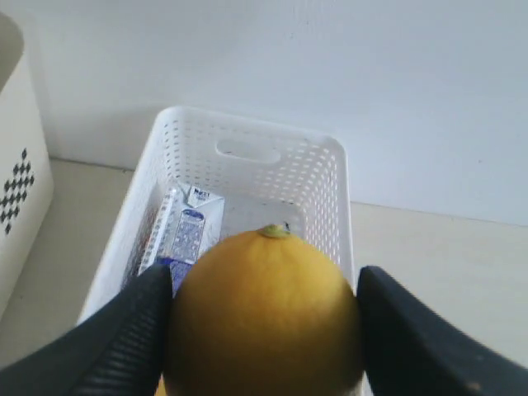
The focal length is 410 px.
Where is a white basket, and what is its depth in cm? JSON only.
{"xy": [26, 181], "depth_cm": 27.6}
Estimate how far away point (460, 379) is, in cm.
6.5
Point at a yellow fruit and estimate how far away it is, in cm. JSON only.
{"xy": [265, 313], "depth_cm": 9.1}
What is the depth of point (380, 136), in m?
0.33
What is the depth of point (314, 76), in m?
0.29
